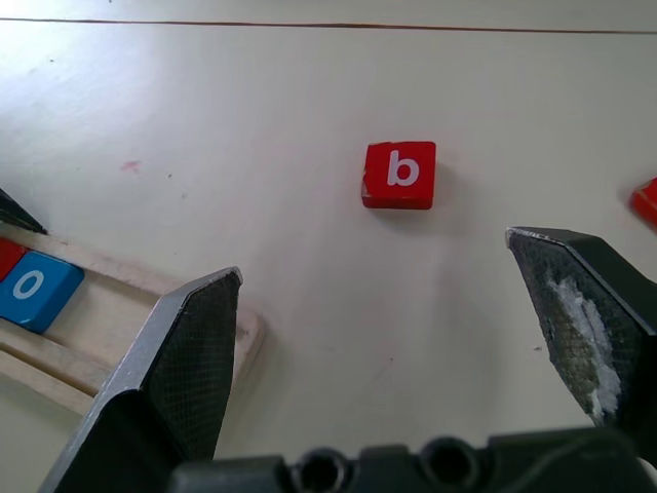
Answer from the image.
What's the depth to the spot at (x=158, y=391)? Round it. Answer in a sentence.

Looking through the camera, the spot at (x=158, y=391) is about 6 centimeters away.

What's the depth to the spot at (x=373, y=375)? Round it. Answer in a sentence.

Looking through the camera, the spot at (x=373, y=375) is about 13 centimeters away.

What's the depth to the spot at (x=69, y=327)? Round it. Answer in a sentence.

Looking through the camera, the spot at (x=69, y=327) is about 16 centimeters away.

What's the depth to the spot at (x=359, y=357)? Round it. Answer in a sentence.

Looking through the camera, the spot at (x=359, y=357) is about 14 centimeters away.

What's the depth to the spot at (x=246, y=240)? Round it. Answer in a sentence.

Looking through the camera, the spot at (x=246, y=240) is about 17 centimeters away.

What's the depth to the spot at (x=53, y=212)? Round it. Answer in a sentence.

Looking through the camera, the spot at (x=53, y=212) is about 19 centimeters away.

